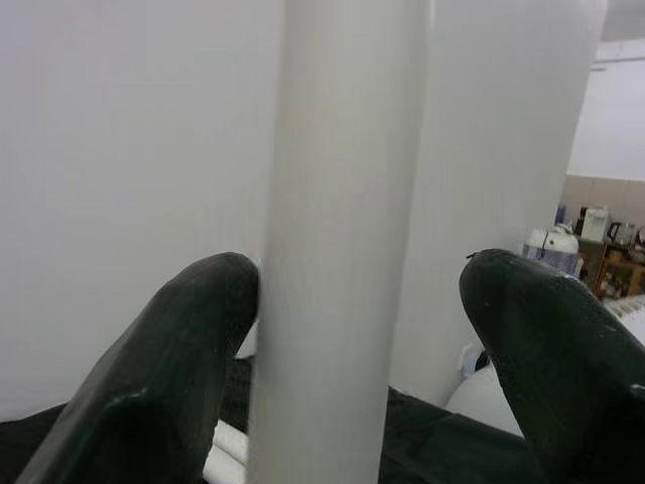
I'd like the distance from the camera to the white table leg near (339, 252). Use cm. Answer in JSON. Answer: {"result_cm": 8.1}
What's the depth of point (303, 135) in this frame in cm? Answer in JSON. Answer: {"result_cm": 8.2}
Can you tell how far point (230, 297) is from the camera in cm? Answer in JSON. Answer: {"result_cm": 8.2}
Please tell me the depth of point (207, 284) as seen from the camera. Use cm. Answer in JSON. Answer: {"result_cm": 7.9}
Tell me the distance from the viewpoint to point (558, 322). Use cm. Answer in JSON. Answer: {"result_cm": 6.8}
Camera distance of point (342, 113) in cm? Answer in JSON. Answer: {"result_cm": 7.7}
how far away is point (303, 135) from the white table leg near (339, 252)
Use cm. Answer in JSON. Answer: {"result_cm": 2.4}
